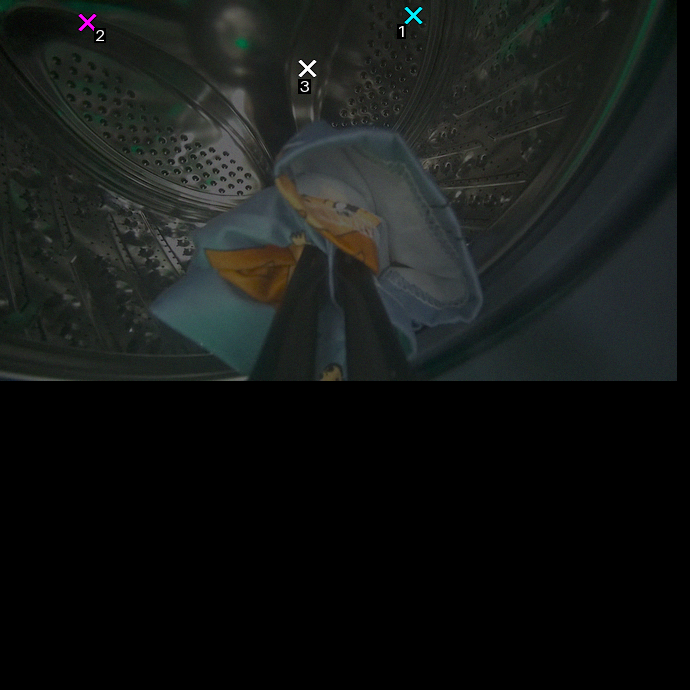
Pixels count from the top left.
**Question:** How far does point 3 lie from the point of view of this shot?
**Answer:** 29.4 cm

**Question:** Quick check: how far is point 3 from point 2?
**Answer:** 21.4 cm

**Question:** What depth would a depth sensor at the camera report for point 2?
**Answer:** 23.1 cm

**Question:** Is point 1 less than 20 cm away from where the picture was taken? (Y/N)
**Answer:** N

